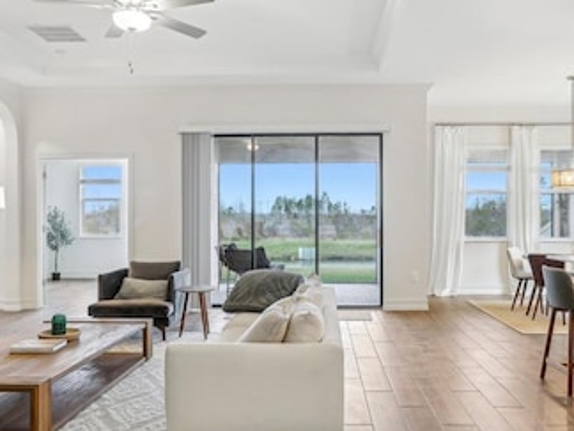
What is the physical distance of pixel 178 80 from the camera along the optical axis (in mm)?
7127

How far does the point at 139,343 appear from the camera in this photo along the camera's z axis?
518 cm

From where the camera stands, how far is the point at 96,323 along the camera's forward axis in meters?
4.48

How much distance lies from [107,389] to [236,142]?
14.3 feet

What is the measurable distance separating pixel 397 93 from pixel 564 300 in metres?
4.23

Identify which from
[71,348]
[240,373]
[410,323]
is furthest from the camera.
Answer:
[410,323]

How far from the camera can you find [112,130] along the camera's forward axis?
740 centimetres

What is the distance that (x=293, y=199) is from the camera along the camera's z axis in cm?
750

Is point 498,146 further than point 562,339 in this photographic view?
Yes

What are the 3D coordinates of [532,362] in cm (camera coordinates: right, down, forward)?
(212, 127, 443)

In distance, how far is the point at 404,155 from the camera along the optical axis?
713cm

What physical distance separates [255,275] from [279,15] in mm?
2527

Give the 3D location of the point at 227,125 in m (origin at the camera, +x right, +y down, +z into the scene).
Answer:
(-0.80, -1.23, 7.32)

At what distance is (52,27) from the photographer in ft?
18.3

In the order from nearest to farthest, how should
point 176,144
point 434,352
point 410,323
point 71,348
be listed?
1. point 71,348
2. point 434,352
3. point 410,323
4. point 176,144

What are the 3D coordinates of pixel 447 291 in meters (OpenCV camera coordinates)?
(2.56, 1.22, 8.26)

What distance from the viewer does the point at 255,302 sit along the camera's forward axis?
5075mm

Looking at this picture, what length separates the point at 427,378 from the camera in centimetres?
405

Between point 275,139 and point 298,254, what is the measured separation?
1656mm

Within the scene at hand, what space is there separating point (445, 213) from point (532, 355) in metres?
3.87

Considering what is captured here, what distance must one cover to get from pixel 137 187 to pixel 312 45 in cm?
311

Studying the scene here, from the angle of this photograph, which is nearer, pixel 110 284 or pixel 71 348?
pixel 71 348

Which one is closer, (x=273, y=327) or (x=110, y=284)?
(x=273, y=327)
